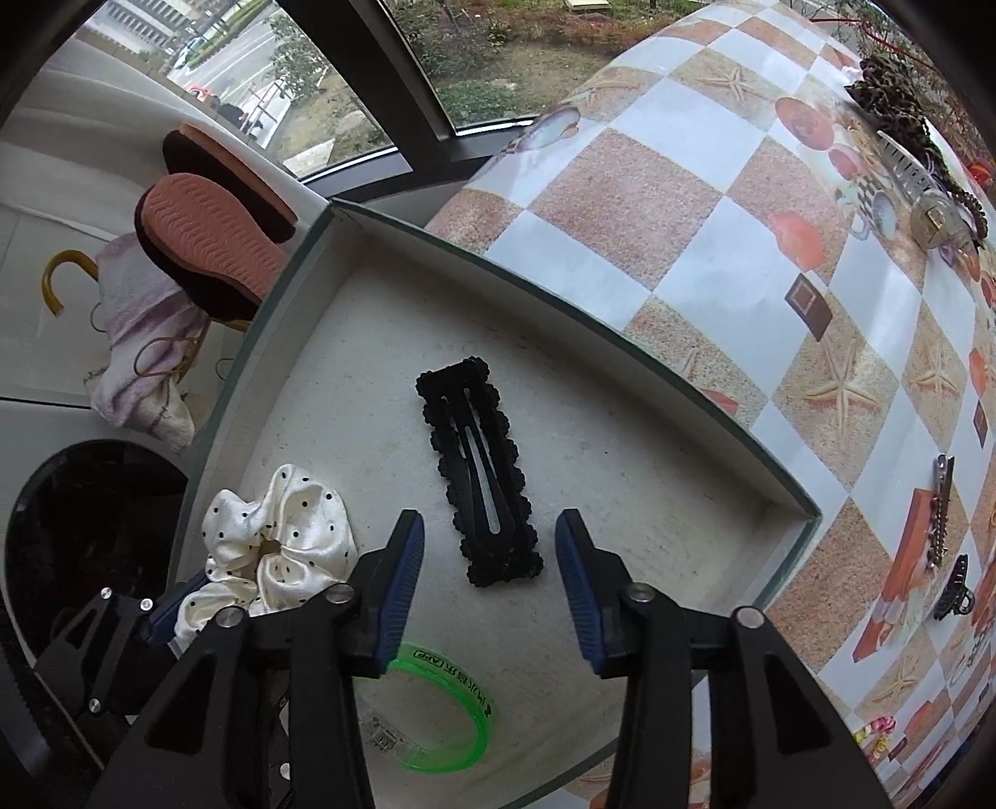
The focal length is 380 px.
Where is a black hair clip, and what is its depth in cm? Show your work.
Position in the image: (461, 411)
Opposite edges: (452, 365), (510, 579)
Size in pixels = sqrt((510 - 452)**2 + (579 - 365)**2) = 222 px
Actual size ~ 7.9 cm
Distance from the camera = focal length * actual size / size in pixels = 380 * 7.9 / 222 = 13.5 cm
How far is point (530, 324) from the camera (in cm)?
13.2
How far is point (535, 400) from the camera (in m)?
0.138
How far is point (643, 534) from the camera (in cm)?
12.7
